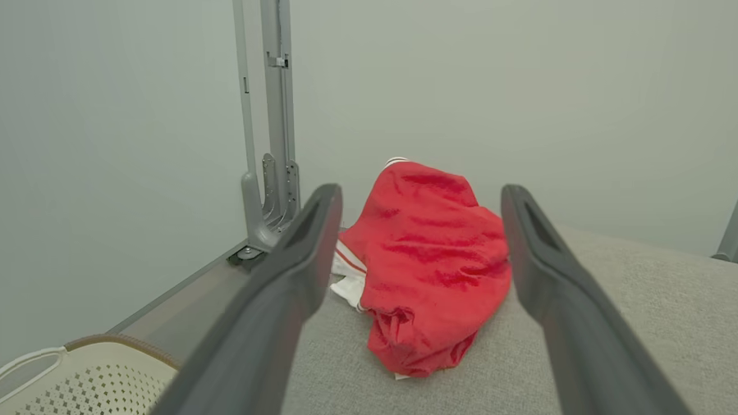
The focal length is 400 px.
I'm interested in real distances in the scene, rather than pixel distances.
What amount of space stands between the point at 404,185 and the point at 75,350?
563 millimetres

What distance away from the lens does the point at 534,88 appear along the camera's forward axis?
0.728m

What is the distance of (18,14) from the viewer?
1.605 ft

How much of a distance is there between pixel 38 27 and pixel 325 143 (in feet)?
1.913

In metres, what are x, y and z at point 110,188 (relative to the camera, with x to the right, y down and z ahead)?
(-0.409, -0.032, 0.670)

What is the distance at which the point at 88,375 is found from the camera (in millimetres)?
652

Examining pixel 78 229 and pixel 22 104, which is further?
pixel 78 229

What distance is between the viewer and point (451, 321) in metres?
0.309

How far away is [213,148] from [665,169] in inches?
34.57

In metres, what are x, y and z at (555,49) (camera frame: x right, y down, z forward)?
(0.341, -0.290, 0.685)

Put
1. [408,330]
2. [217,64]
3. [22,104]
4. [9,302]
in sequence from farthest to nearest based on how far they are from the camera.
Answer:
[217,64] → [9,302] → [22,104] → [408,330]

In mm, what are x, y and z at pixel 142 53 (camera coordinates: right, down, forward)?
(-361, -247, 652)

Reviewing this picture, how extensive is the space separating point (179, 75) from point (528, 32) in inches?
25.07

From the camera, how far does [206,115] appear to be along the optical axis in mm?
804

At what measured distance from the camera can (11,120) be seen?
0.517 m

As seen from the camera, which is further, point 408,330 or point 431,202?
point 431,202

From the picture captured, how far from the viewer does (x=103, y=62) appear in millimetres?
602

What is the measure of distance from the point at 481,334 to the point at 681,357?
166 millimetres

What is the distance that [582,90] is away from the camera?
2.268 ft

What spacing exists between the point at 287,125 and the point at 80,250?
51.7cm

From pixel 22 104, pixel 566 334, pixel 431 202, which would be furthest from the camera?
pixel 22 104

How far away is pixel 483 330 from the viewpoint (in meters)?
0.353
